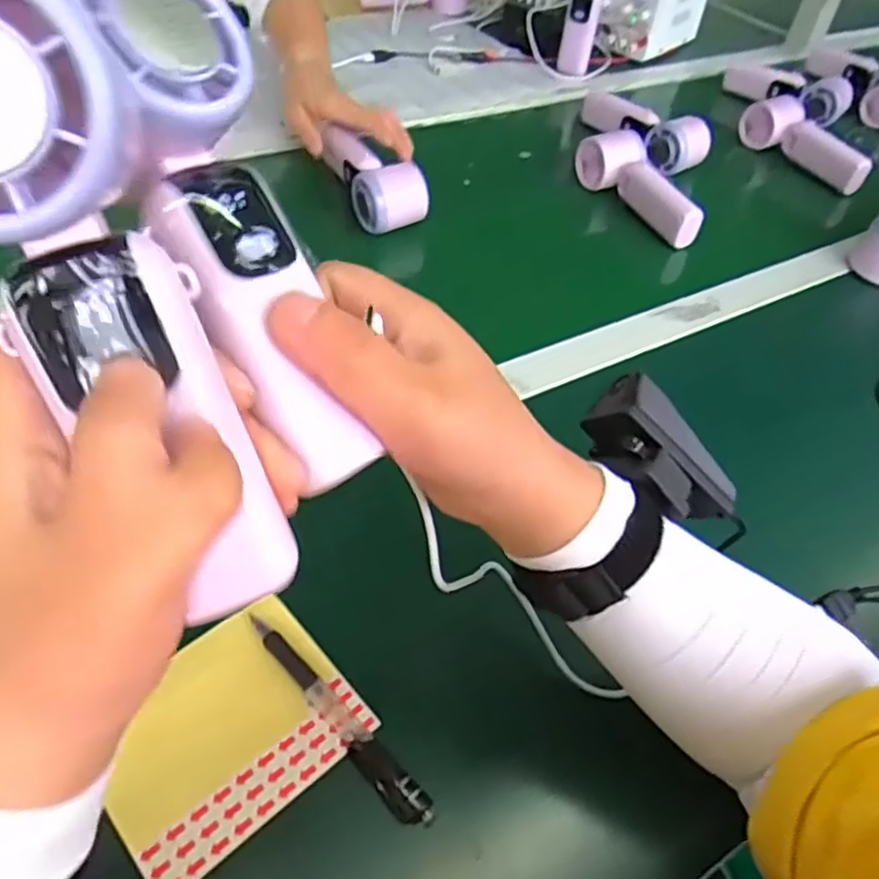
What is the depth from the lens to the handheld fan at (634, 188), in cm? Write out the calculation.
Opposite edges: (581, 140), (703, 223)
Physical size across the line of sight ≈ 15.3 cm
Apparent size = √((703 − 581)² + (223 − 140)²) = 148 px
Focal length ≈ 700 px
Depth = focal length × physical size ÷ apparent size = 700 × 15.3 ÷ 148 = 72.4 cm
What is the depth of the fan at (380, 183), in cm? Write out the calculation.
Opposite edges: (330, 125), (388, 233)
Physical size across the line of sight ≈ 12.1 cm
Apparent size = √((388 − 330)² + (233 − 125)²) = 123 px
Depth = focal length × physical size ÷ apparent size = 700 × 12.1 ÷ 123 = 68.9 cm
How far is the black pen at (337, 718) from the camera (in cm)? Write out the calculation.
Opposite edges: (251, 616), (428, 823)
Physical size across the line of sight ≈ 14.0 cm
Apparent size = √((428 − 251)² + (823 − 616)²) = 272 px
Depth = focal length × physical size ÷ apparent size = 700 × 14.0 ÷ 272 = 36.0 cm
